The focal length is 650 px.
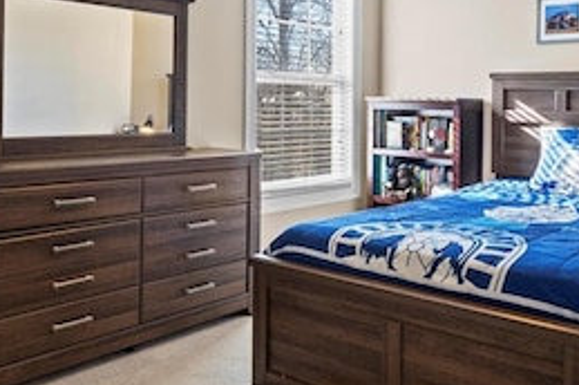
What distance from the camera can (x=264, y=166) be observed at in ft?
15.3

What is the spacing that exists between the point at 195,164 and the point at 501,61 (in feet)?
7.59

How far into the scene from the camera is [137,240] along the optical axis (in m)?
3.45

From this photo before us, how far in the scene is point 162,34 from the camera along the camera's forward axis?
12.8 feet

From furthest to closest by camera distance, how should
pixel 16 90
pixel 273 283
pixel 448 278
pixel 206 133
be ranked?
pixel 206 133, pixel 16 90, pixel 273 283, pixel 448 278

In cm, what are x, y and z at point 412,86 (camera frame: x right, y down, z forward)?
(98, -85, 509)

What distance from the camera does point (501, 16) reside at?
4.45 meters

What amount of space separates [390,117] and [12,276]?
2.81 metres

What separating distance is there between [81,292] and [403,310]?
5.25 ft

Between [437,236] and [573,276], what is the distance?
632 mm

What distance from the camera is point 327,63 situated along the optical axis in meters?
5.01

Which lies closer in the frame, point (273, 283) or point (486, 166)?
point (273, 283)

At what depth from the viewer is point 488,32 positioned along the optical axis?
454 centimetres

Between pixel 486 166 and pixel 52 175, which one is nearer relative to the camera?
pixel 52 175

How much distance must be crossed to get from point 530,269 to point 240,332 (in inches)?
79.8

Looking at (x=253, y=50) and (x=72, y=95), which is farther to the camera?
(x=253, y=50)

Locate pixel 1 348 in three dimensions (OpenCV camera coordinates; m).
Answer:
(-1.12, 0.61, 3.09)

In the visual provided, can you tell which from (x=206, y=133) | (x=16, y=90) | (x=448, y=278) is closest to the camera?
(x=448, y=278)

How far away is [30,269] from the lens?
313 cm

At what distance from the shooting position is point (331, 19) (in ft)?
16.4

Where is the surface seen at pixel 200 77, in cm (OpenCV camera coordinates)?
(-52, -72, 418)

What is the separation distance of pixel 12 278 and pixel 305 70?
2.48 m

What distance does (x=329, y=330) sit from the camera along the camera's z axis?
8.75 ft
